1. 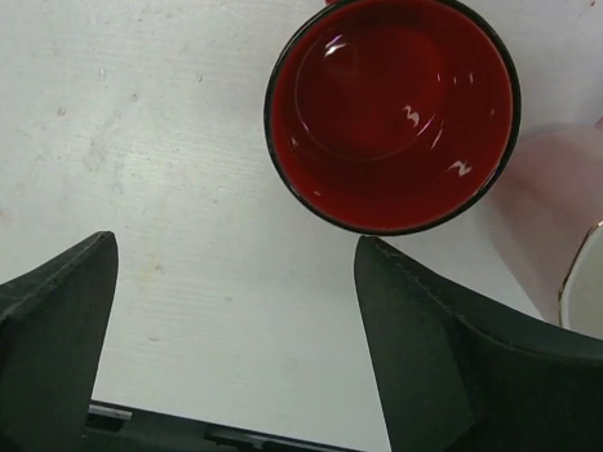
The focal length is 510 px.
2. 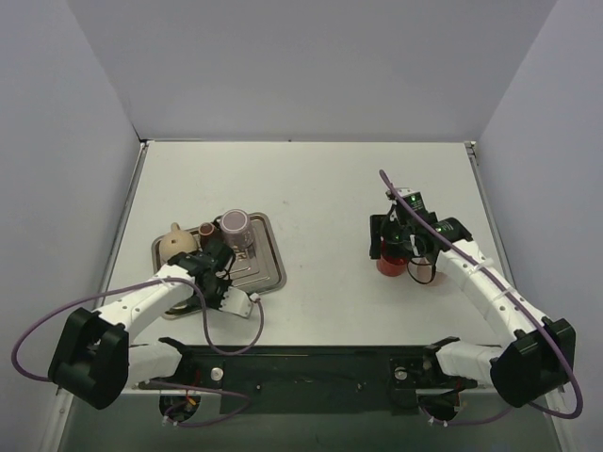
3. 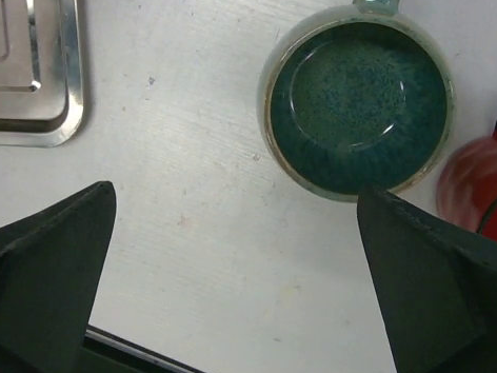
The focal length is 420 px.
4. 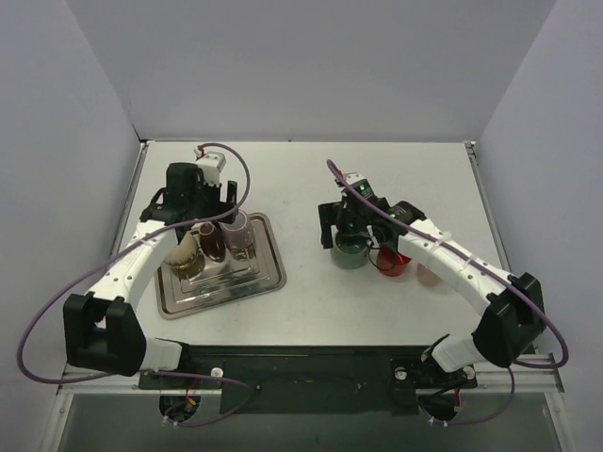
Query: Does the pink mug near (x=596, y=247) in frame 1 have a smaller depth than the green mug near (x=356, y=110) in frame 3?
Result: Yep
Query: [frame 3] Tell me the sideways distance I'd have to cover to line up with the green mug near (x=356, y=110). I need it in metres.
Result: 0.076 to the right
